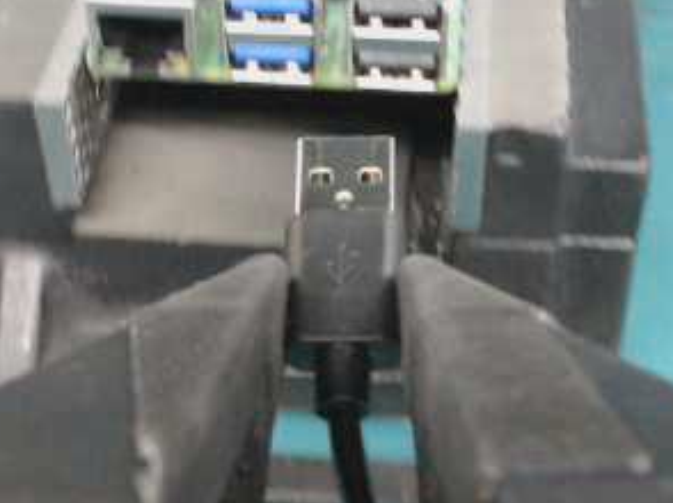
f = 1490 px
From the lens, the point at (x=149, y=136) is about 253 mm away.
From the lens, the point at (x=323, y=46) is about 226 mm away.
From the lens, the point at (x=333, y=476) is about 225 mm away.
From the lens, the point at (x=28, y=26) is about 231 mm away.
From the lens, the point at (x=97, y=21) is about 217 mm away.
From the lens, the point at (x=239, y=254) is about 234 mm away.
